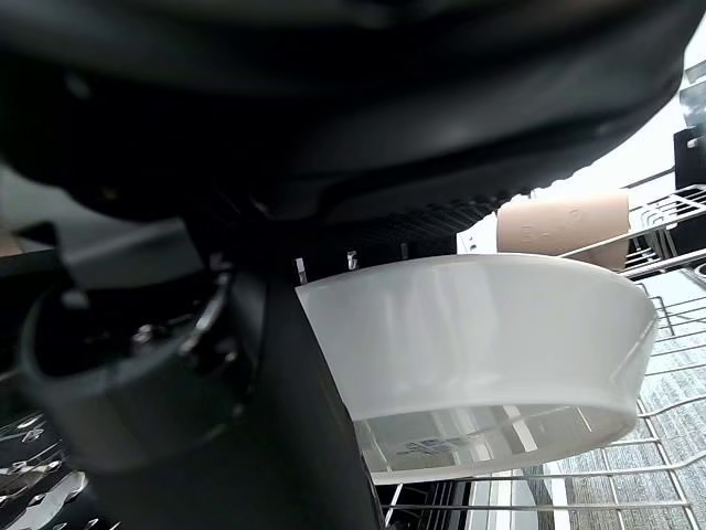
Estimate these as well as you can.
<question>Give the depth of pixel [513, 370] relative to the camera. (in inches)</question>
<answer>The distance from the camera to pixel [513, 370] is 4.0 in.</answer>
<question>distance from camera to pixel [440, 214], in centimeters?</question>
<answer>Along the camera's viewing axis, pixel [440, 214] is 7.1 cm out.</answer>
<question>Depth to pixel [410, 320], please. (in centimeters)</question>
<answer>In this image, the depth of pixel [410, 320] is roughly 9.8 cm.</answer>
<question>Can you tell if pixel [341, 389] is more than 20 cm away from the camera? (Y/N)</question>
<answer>N</answer>
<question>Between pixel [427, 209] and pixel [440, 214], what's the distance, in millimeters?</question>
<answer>In the real scene, pixel [427, 209] and pixel [440, 214] are separated by 6 mm, point to point.</answer>
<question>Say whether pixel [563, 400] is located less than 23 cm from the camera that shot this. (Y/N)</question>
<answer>Y</answer>
